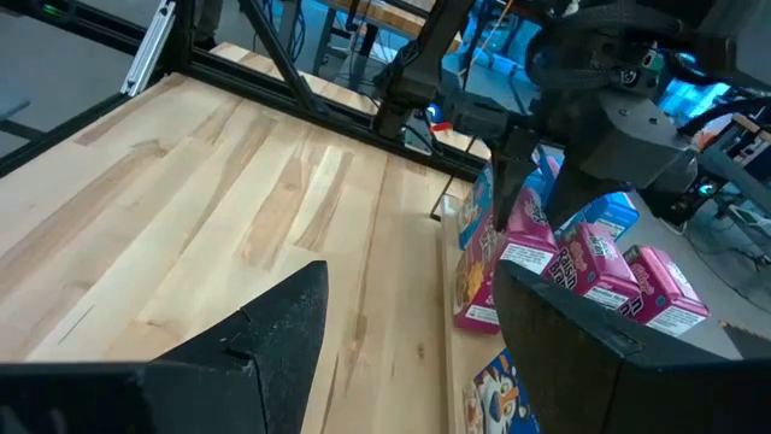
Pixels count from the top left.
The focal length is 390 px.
Query: In order to align with the pink Raisin Bran cereal box at (667, 308), should the arm translate left or right? Use a full sentence.
Result: To bring the tool in line with the pink Raisin Bran cereal box at (667, 308), nudge it right.
Query: Is the pink Raisin Bran cereal box at (667, 308) still farther away than 7.5 centimeters along the line the tool tip is pointing? (yes/no)
Result: yes
Query: Where is the pink Raisin Bran cereal box at (667, 308) vertically relative to where my hand is pointing, in the wrist camera image? No need to be exact. Use a full sentence.
Result: In the end effector's frame, the pink Raisin Bran cereal box at (667, 308)'s up/down displacement from the approach line is 13 centimeters down.
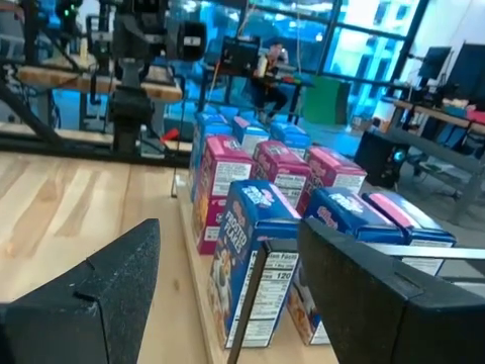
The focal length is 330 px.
Query: Is the blue box at (211, 125) still farther away than 20 centimeters along the line the tool tip is pointing? (yes/no)
Result: yes
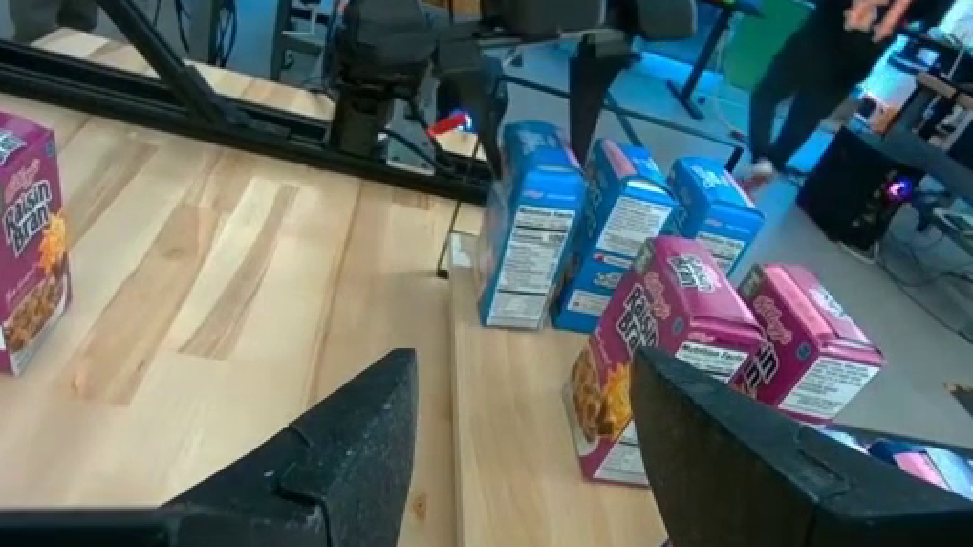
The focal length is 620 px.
Query: Is the blue box at (629, 203) still farther away than 50 centimeters along the line the tool tip is pointing? (yes/no)
Result: no
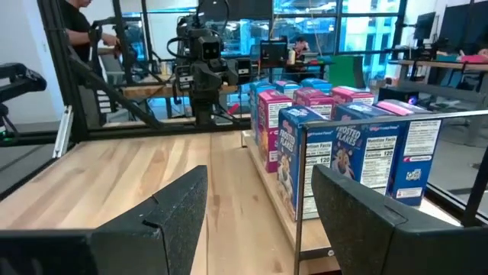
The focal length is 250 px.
Query: Is the pink Raisin Bran cereal box at (275, 101) still farther away than 70 centimeters along the line the tool tip is pointing? (yes/no)
Result: no
